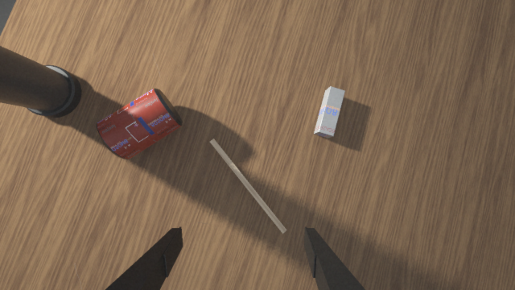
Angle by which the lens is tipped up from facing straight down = 6°
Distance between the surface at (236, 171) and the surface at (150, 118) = 17 cm
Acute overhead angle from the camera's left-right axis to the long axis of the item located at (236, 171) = 51°
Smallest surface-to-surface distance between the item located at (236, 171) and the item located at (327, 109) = 15 cm
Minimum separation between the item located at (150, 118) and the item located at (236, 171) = 6 cm
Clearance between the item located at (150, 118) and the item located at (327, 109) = 24 cm
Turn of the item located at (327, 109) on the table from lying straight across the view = 74°
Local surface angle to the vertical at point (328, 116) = 90°
